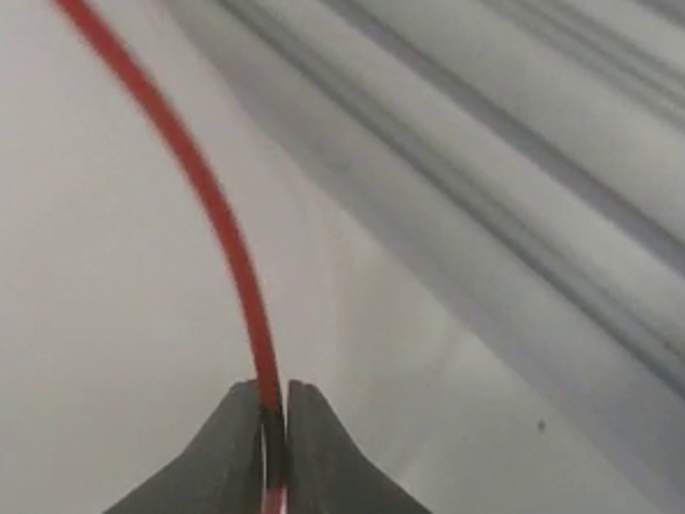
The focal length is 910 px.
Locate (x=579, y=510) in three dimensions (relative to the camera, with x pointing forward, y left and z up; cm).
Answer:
(15.9, -4.1, -4.4)

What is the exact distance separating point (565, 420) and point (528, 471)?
1.2 centimetres

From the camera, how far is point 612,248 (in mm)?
164

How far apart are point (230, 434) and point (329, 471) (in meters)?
0.02

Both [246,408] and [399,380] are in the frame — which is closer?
[246,408]

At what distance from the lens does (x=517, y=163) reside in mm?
174

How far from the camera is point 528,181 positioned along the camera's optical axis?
0.568 ft

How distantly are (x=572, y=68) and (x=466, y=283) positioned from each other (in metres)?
0.04

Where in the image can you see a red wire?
(142,93)

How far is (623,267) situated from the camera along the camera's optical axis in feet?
0.54

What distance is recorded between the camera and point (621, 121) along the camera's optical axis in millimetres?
163

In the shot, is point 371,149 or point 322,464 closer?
point 322,464

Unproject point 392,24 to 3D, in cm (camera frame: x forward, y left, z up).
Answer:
(19.2, -1.0, 4.9)

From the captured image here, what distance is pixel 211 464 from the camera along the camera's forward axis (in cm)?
9.9

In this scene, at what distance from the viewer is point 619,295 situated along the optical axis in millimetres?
163

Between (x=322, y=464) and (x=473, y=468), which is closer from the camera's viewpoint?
(x=322, y=464)

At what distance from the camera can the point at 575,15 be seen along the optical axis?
0.16 metres
